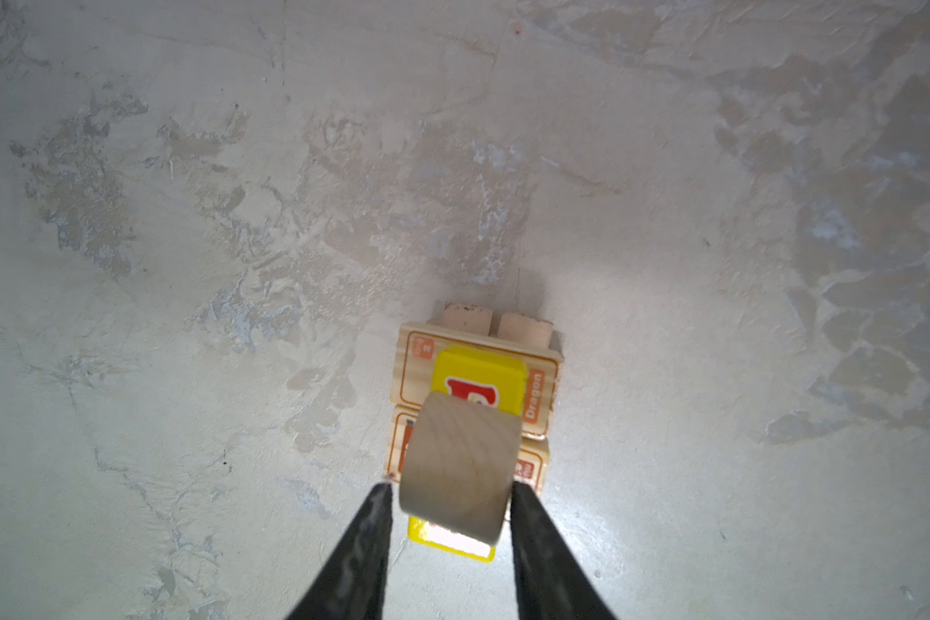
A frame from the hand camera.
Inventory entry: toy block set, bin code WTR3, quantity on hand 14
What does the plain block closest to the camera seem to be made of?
Light-coloured wood

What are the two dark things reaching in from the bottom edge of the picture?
The gripper's fingers

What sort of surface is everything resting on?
It is a pale grey, worn-looking surface with darker blotchy patches.

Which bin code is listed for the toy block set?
WTR3

Say the depth of the yellow block seen at (479, 373). Reply in plain English.
109 mm or so.

Relative to my fingertips, how far to the side is the yellow block seen at (479, 373)? Reply in plain English.
10 mm right, more or less.

